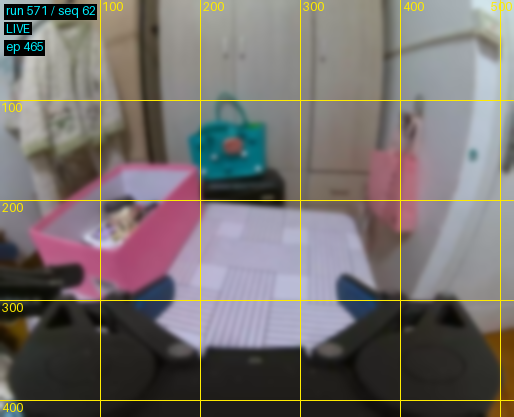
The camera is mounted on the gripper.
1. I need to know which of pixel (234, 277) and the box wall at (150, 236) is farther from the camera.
pixel (234, 277)
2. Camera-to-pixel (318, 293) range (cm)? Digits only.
34.3
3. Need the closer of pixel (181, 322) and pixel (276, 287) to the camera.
pixel (181, 322)
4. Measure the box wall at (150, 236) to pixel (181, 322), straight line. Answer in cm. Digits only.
12.4
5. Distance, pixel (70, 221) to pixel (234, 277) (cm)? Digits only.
31.8
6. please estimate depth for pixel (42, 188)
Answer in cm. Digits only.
79.7
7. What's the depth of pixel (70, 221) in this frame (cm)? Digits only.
37.0
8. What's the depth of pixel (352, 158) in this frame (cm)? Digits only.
117.8
